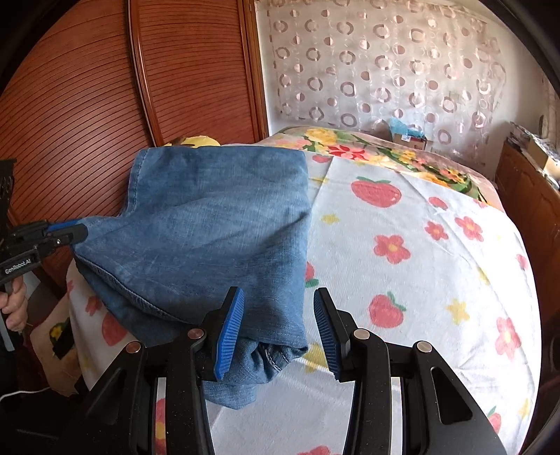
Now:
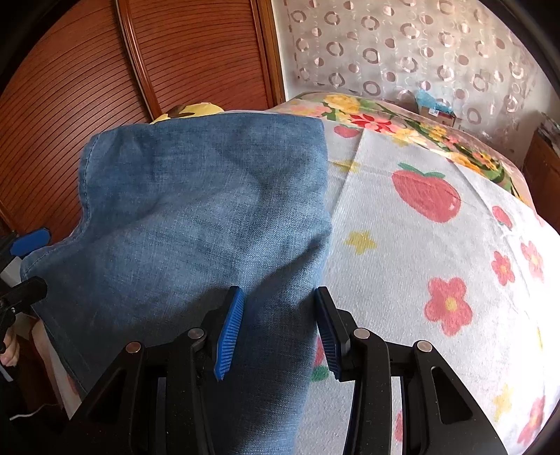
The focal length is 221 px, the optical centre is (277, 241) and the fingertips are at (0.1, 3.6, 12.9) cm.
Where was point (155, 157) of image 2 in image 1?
[199, 168]
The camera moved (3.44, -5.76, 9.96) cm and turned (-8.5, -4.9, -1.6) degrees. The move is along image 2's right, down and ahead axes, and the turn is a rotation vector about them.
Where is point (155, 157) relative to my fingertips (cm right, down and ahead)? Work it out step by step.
Match in image 1: (199, 168)
Lens distortion: too large to triangulate
Depth by eye: about 17.8 cm
Right of the camera: about -11.7 cm
Down from the camera: about -8.1 cm
From the fingertips = (right, down, depth) - fingertips = (-11.7, -8.1, 17.8) - (0.1, 3.6, 12.9) = (-11.8, -11.7, 4.9) cm
Would the fingertips close on that exact spot? no
